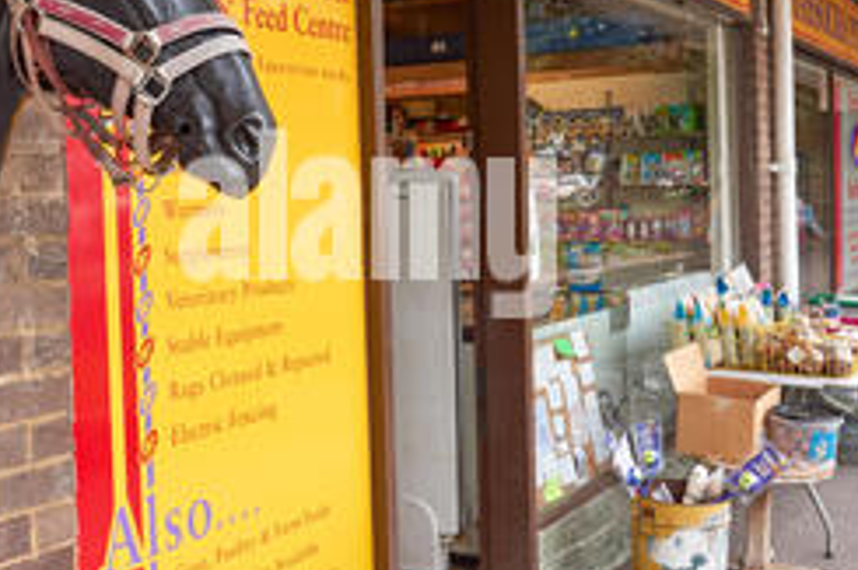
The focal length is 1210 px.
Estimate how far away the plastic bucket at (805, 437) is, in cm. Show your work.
Edge pixels: (768, 435), (839, 444)
Actual span ≈ 28.7 cm
Span in the image = √((839 - 768)² + (444 - 435)²) = 72 px
Distance = focal length × actual span / span in the image = 1210 × 28.7 / 72 = 482.3 cm
